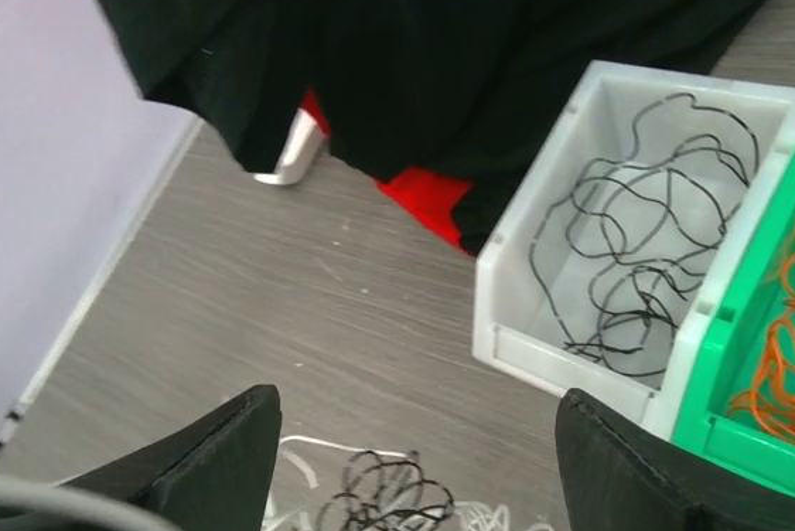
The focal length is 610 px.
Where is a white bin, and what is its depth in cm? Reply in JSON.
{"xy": [589, 245], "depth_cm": 39.0}
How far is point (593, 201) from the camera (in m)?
0.386
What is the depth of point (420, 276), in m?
0.443
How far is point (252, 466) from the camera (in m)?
0.127
